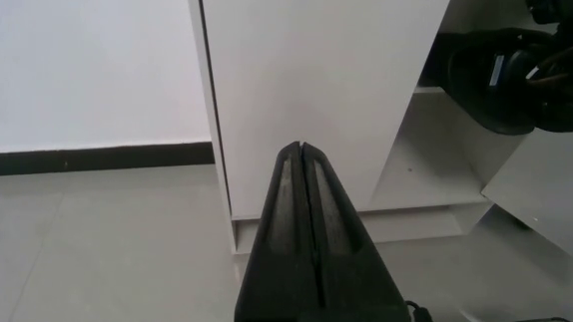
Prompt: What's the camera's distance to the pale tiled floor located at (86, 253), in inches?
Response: The pale tiled floor located at (86, 253) appears at a camera distance of 22.7 inches.

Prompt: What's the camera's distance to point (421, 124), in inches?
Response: Point (421, 124) appears at a camera distance of 26.1 inches.

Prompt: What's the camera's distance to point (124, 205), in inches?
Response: Point (124, 205) appears at a camera distance of 25.3 inches.

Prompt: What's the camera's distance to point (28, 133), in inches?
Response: Point (28, 133) appears at a camera distance of 23.9 inches.

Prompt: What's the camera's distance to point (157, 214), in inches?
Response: Point (157, 214) appears at a camera distance of 25.0 inches.

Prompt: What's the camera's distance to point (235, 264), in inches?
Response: Point (235, 264) appears at a camera distance of 23.2 inches.

